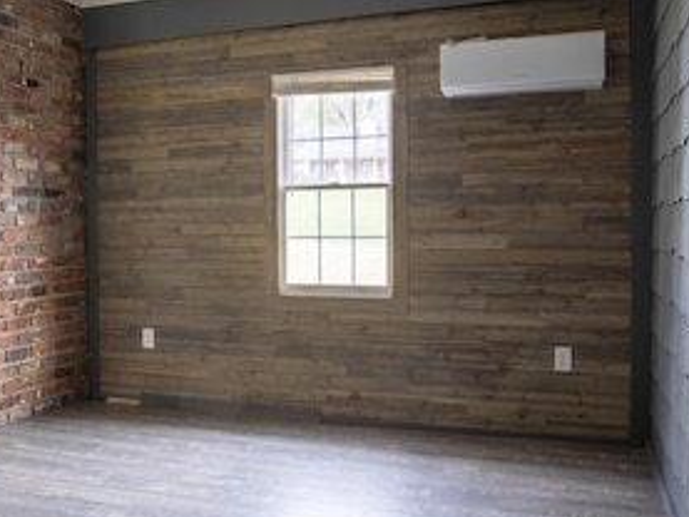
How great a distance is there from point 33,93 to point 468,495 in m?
3.24

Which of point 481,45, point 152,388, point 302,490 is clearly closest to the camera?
point 302,490

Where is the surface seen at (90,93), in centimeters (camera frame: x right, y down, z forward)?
(-165, -107, 481)

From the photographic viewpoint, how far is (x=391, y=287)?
441 cm

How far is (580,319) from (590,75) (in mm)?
1222

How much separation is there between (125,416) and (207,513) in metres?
1.66

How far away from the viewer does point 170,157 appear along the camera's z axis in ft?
15.4

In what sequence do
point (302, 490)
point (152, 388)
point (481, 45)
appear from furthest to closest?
point (152, 388) > point (481, 45) > point (302, 490)

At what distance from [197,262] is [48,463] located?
5.19 feet

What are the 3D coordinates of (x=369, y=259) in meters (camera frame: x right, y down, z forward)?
(0.12, 0.00, 4.49)

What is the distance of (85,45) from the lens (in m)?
4.79

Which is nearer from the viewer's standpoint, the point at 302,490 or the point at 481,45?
the point at 302,490

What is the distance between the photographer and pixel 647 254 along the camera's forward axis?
4029mm

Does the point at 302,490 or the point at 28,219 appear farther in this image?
the point at 28,219

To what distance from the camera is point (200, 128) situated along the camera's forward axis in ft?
15.2

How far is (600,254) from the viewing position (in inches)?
163

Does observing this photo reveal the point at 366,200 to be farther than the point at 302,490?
Yes

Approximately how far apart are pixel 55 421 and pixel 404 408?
2.00 metres

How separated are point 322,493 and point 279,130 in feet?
7.16

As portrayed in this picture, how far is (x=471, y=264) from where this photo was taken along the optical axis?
4288mm

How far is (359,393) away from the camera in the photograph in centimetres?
445

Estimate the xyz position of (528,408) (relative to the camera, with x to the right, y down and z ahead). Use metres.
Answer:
(0.94, 0.79, 4.22)

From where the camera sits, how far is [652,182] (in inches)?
154
